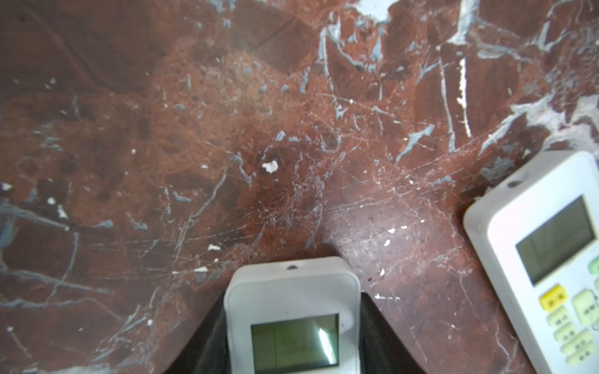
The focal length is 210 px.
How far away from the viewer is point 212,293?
0.316 feet

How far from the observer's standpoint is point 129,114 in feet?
0.268

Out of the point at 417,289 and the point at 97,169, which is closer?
the point at 97,169

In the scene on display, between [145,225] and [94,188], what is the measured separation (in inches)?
0.91

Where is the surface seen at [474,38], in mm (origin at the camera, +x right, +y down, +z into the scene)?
(77, -60, 91)

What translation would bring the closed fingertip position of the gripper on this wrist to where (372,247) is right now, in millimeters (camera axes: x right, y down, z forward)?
(36, -24, 7)

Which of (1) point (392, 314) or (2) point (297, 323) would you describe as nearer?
(2) point (297, 323)

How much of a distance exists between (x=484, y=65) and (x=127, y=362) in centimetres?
20.6

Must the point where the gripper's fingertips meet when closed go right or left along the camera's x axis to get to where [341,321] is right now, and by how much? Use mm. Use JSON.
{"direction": "right", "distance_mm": 18}

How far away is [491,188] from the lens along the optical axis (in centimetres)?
10.3

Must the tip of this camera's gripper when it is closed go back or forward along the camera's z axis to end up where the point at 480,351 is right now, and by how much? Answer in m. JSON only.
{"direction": "forward", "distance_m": 0.025}

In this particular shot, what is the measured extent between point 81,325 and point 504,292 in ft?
0.638

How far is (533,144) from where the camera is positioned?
0.336 feet

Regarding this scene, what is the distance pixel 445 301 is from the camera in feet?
0.363

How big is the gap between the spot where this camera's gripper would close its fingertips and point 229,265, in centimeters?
3.5

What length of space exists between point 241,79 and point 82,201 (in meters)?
0.079

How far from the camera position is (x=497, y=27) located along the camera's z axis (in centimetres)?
9.2

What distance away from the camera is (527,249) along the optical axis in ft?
0.300

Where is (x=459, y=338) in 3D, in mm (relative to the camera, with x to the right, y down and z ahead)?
(89, 79, 116)

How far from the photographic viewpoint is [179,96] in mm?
83

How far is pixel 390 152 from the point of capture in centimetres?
9.5

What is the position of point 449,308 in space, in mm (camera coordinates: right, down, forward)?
(80, 61, 112)

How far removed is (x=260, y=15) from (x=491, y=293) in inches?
6.67

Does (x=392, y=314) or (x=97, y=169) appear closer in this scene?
(x=97, y=169)

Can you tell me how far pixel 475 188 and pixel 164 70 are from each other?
146mm
